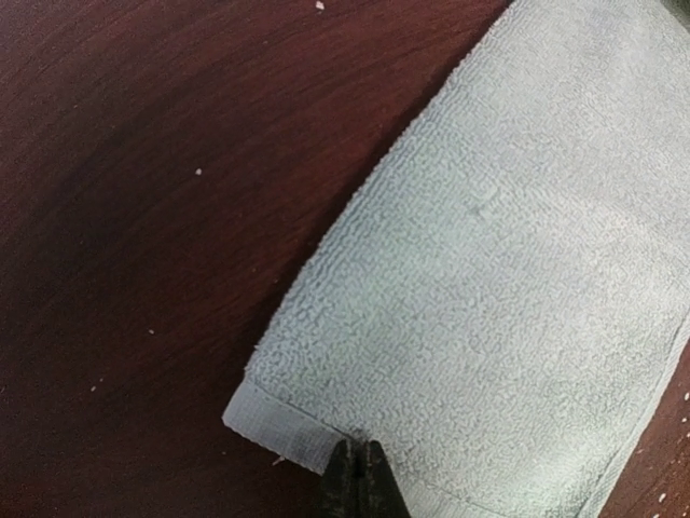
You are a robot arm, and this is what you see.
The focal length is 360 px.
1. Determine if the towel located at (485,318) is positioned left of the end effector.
no
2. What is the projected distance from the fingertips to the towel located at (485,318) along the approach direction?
roughly 2.2 cm
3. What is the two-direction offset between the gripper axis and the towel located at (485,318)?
right 3.7 cm / up 3.3 cm
